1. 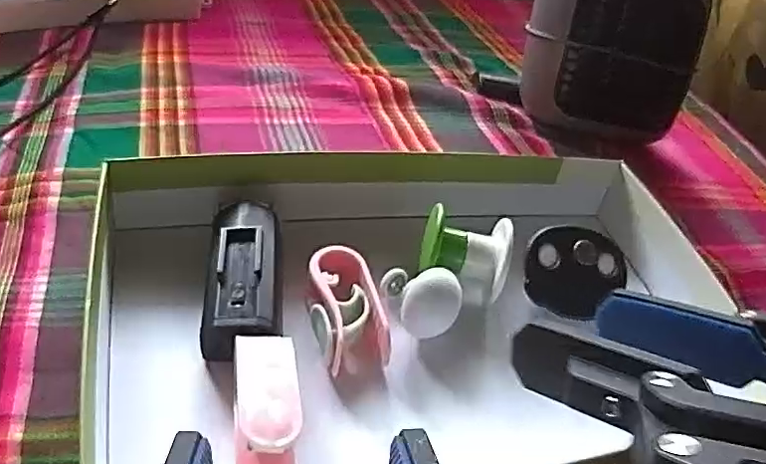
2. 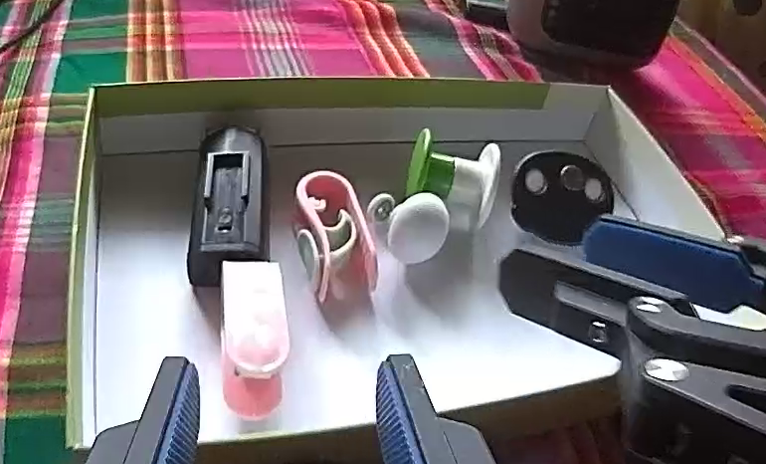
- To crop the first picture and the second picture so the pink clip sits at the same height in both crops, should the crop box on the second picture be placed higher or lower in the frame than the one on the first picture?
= higher
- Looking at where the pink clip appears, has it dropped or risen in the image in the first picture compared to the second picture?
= dropped
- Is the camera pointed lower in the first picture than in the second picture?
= no
